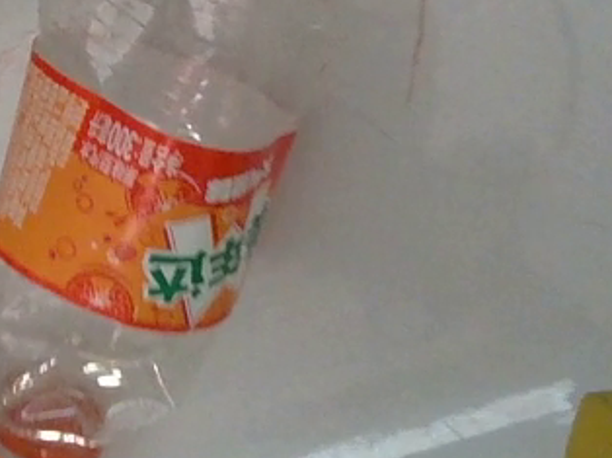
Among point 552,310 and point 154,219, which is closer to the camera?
point 154,219

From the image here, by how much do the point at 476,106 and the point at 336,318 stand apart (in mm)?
60

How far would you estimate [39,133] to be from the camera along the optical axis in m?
0.140

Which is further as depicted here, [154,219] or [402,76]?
[402,76]

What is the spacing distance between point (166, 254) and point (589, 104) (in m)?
0.099

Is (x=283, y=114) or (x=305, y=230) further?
(x=305, y=230)

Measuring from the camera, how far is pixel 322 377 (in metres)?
0.196

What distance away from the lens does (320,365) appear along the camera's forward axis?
7.69 inches

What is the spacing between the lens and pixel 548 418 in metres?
0.193

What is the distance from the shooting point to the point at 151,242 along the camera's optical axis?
0.461 feet

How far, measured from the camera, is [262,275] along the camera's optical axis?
0.192 m

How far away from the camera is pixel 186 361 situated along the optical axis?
0.163 meters

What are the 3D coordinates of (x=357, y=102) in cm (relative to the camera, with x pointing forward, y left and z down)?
(18.1, -1.2, -3.0)

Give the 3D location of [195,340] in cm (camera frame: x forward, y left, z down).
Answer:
(16.0, 2.3, 2.3)

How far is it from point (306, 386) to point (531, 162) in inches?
2.96

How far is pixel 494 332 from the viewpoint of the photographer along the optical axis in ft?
0.623

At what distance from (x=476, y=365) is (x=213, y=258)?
77 mm
